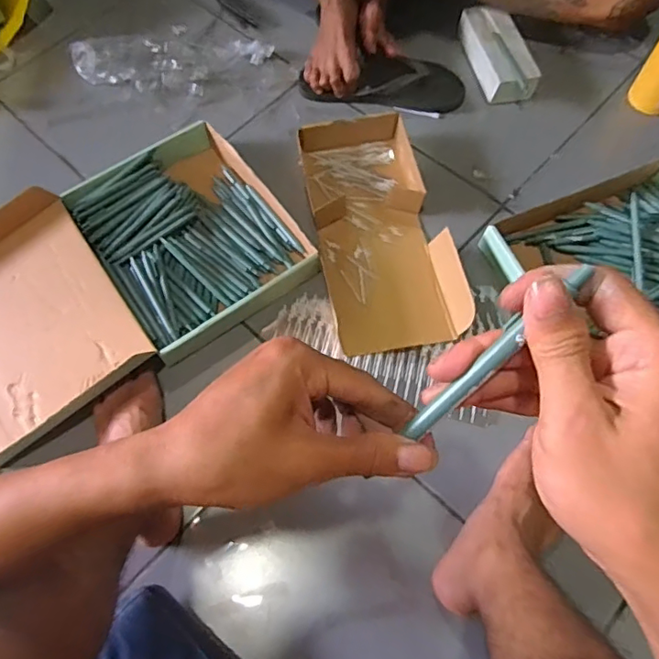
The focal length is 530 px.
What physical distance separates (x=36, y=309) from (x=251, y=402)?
0.58 m

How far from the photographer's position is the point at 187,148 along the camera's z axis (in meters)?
0.82

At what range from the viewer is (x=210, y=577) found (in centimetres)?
61.7

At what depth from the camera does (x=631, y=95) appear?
0.91 metres

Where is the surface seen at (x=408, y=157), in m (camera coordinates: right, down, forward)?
(0.114, -0.263, 0.832)

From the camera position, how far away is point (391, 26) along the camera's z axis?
96.4 centimetres

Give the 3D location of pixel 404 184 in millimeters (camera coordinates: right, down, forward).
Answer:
(108, -219, 824)

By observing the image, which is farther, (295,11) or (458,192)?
(295,11)

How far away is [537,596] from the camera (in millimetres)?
450

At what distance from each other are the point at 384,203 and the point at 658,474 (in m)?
0.65

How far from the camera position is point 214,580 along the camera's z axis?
61.7cm

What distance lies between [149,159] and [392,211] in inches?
14.78

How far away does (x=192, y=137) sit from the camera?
0.82 meters

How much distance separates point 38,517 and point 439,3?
101.7 centimetres

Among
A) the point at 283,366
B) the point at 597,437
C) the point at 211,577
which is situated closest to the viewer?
the point at 597,437

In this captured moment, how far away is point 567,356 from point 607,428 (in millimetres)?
31

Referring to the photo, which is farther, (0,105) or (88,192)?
(0,105)

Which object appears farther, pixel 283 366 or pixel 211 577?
pixel 211 577

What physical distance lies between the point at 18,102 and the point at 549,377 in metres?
1.11

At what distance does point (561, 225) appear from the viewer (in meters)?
0.82

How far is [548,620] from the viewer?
1.368ft

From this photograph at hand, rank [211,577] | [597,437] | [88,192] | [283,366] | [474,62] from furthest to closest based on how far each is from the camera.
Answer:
[474,62] > [88,192] > [211,577] > [283,366] > [597,437]

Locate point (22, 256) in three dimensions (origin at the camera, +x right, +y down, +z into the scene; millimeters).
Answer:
(-435, -104, 705)
